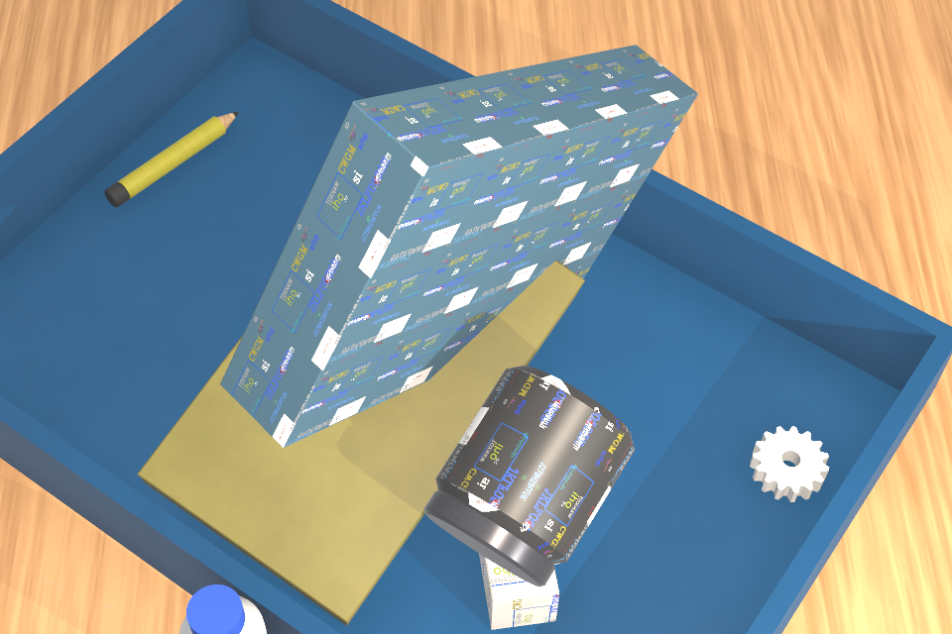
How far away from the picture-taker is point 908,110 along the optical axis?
114.3cm

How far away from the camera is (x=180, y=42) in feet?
3.611

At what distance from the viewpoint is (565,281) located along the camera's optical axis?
0.911 m

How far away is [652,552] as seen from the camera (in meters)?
0.925

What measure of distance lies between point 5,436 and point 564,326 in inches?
14.76

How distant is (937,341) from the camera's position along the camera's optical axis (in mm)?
931

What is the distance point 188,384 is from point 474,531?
28.0 cm

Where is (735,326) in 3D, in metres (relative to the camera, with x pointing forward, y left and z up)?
(1.023, -0.180, -0.007)

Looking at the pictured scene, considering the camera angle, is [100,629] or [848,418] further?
[848,418]

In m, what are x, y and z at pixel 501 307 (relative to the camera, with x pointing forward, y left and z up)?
(0.897, -0.015, 0.006)

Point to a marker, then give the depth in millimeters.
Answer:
[169, 159], 1086 millimeters

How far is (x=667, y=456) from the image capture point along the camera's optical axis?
964 millimetres

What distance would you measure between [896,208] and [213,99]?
0.522m

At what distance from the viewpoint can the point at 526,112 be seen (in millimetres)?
775

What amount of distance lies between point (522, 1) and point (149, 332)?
42.2 centimetres

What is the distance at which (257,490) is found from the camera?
86.3 cm

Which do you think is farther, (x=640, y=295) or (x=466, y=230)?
(x=640, y=295)

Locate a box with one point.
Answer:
(445, 227)
